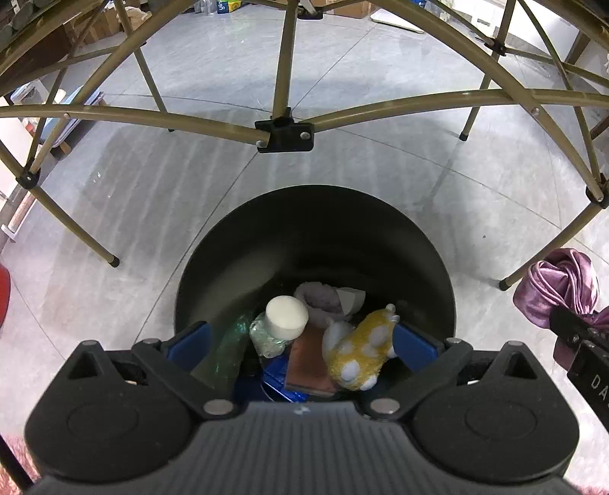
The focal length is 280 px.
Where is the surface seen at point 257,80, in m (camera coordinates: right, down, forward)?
(-0.148, -0.557, 0.783)

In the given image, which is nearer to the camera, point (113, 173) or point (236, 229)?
point (236, 229)

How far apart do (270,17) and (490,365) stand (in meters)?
1.678

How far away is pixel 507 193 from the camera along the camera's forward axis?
0.562 m

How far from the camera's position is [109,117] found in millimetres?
182

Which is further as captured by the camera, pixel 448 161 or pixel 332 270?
pixel 448 161

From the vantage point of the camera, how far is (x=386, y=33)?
968 mm

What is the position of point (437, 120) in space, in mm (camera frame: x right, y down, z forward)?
(378, -379, 674)

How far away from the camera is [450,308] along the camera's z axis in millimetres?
196

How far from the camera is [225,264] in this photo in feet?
0.853

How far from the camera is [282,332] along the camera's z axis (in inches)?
14.63

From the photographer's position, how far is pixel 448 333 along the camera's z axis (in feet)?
0.622

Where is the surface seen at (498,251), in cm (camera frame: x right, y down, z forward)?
(41.3, -0.7, 49.9)

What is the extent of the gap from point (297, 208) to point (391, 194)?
36.9 cm

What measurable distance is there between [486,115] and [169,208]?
95.6cm

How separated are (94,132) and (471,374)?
3.823ft

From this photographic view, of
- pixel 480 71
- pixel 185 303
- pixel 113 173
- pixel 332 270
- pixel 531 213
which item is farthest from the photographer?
pixel 480 71

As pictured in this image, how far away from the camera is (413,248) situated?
0.233 meters

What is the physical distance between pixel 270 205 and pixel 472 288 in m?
0.429

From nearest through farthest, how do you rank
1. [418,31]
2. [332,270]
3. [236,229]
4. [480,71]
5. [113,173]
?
[236,229], [332,270], [113,173], [480,71], [418,31]

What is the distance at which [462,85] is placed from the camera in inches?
30.45

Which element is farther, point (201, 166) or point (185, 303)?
point (201, 166)

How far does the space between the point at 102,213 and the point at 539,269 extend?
2.657ft
